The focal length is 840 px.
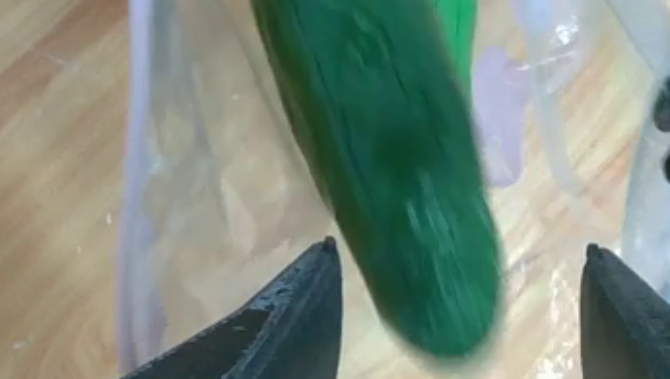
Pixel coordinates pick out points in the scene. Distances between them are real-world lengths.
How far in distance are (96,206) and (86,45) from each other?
0.059m

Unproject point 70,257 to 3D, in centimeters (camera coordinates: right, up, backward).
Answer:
(-9.5, -2.5, -32.8)

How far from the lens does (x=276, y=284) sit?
0.121 meters

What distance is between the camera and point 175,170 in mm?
331

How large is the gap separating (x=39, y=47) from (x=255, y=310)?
236 millimetres

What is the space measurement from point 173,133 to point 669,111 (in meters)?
0.246

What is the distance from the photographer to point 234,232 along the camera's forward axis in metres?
0.339

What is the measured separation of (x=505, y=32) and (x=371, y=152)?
0.242m

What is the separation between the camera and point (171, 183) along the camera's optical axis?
1.089 feet

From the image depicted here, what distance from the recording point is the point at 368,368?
364mm

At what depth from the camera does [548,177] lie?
0.379 metres

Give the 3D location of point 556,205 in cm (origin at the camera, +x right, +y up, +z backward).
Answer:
(10.4, -0.7, -38.2)

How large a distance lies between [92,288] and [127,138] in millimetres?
57

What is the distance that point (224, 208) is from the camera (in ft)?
1.105

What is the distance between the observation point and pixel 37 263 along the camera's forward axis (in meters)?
0.325

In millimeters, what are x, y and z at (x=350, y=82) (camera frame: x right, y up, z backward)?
(3, 18, -140)

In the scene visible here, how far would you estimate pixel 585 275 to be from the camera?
130 millimetres
